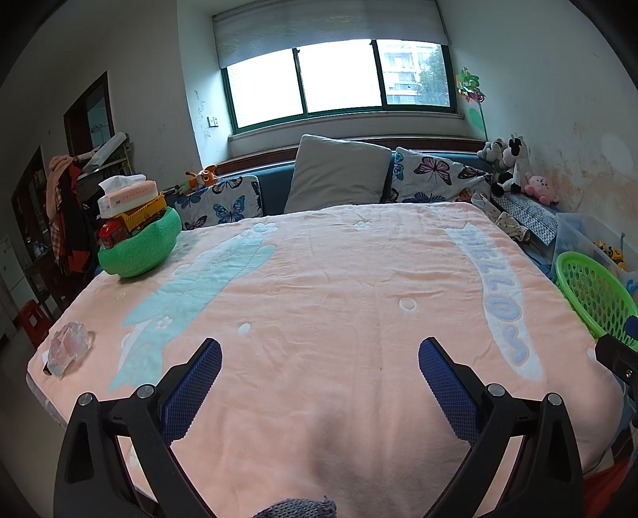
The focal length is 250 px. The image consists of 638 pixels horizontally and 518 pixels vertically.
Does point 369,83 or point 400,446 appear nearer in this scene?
point 400,446

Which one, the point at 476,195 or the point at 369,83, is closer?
the point at 476,195

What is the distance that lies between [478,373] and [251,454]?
241mm

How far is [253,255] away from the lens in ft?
1.661

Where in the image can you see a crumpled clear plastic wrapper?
[67,348]

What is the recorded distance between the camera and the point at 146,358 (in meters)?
0.289

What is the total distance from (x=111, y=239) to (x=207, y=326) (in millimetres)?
386

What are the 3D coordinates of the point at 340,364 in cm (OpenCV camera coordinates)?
(2.5, 10.1, 25.4)

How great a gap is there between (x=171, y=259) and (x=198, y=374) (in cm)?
59.6

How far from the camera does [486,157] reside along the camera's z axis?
110.6 cm

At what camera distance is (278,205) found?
4.508 feet

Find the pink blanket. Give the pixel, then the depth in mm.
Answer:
(339, 287), 368 mm

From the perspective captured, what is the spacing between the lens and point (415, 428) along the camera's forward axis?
175 millimetres

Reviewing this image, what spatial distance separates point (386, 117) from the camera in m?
1.653

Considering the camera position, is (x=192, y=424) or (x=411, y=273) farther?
(x=411, y=273)

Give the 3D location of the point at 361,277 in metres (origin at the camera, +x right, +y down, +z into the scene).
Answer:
(0.068, 0.010, 0.382)

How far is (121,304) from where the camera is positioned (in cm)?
42.4

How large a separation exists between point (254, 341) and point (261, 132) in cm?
199.7

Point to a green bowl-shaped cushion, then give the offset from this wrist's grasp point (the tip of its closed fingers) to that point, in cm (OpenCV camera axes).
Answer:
(138, 247), offset (-40.9, -8.9, 31.8)

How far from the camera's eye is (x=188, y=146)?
4.437ft
